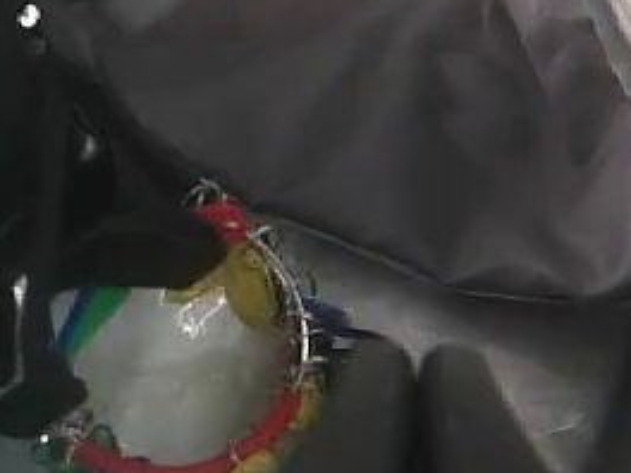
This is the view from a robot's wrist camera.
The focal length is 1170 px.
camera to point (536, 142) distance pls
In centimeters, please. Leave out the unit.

46.0

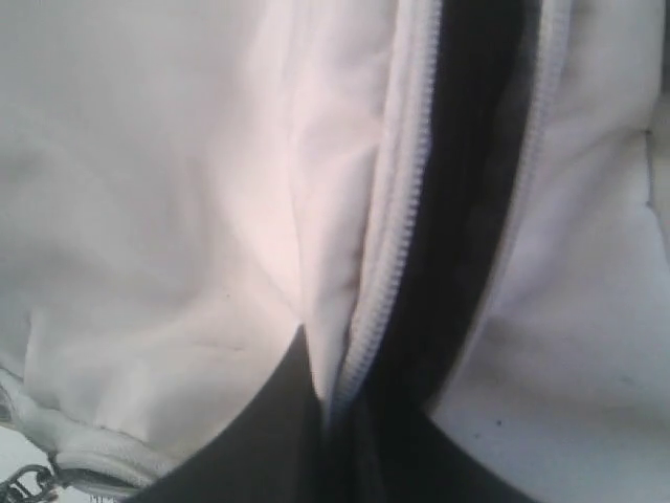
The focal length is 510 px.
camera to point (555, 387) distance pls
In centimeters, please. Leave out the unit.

12.6

